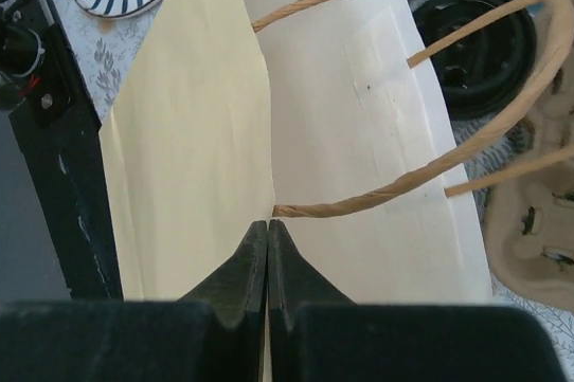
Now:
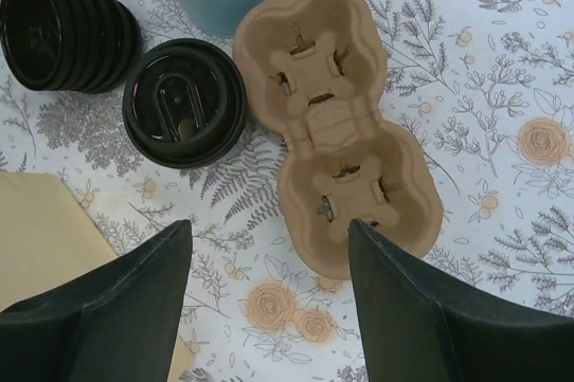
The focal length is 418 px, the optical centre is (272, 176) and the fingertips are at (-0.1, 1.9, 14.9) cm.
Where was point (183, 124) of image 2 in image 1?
[452, 70]
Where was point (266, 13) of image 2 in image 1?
out of view
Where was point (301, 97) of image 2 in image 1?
[566, 102]
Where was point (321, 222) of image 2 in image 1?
[518, 230]
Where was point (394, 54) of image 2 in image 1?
out of view
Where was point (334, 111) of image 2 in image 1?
out of view
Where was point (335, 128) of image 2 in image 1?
out of view
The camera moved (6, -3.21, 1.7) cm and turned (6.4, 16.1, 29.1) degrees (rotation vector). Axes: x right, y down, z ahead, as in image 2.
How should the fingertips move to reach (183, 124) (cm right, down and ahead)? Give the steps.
Match in image 1: (452, 70)
Lens distortion: small
Without the rotation = (452, 70) rotated by (-6.4, -16.1, -29.1) degrees = (271, 82)
Parallax in x = 271 - 183 = 88 px
Pixels from centre = 271 - 272 = -1 px
Depth = (focal length × move right - pixels from centre × move ahead) / parallax = (418 × 6 - (-1) × 1.7) / 88 = (2508 - (-1.7)) / 88 = 2509.7 / 88 = 28.5 cm
Right of the camera = (x - centre x) × depth / focal length = (183 - 272) × 28.5 / 418 = -6.1 cm
Down from the camera = (y - centre y) × depth / focal length = (124 - 176) × 28.5 / 418 = -3.5 cm
From the fingertips = (right, down, depth) - fingertips = (-6.1, -3.5, 28.5) - (-0.1, 1.9, 14.9) = (-6.0, -5.4, 13.6) cm
Would the fingertips close on that exact spot? no
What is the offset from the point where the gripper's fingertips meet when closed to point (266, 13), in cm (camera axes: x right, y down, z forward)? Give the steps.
Match in image 1: out of view, so can't triangulate
Depth ≈ 31.2 cm
Right of the camera = (x - centre x) × depth / focal length = (266 - 272) × 31.2 / 418 = -0.4 cm
Down from the camera = (y - centre y) × depth / focal length = (13 - 176) × 31.2 / 418 = -12.2 cm
From the fingertips = (right, down, depth) - fingertips = (-0.4, -12.2, 31.2) - (-0.1, 1.9, 14.9) = (-0.3, -14.1, 16.3) cm
Would the fingertips close on that exact spot? no
